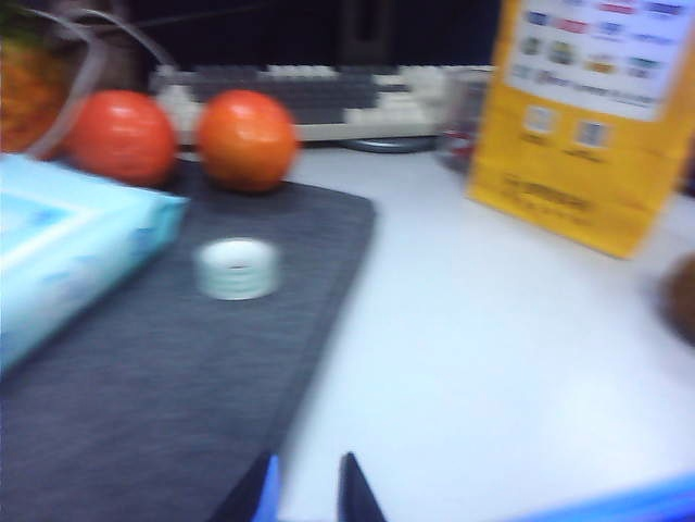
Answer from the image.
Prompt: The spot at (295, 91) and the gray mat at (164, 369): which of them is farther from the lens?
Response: The spot at (295, 91).

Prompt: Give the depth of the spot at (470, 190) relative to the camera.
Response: Around 48.1 cm.

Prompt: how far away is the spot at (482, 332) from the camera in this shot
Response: Around 32.7 cm.

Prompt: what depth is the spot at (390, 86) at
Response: Around 60.4 cm.

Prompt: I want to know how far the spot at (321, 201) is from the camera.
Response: Around 40.5 cm.

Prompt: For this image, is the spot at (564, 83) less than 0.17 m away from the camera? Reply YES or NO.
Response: NO.

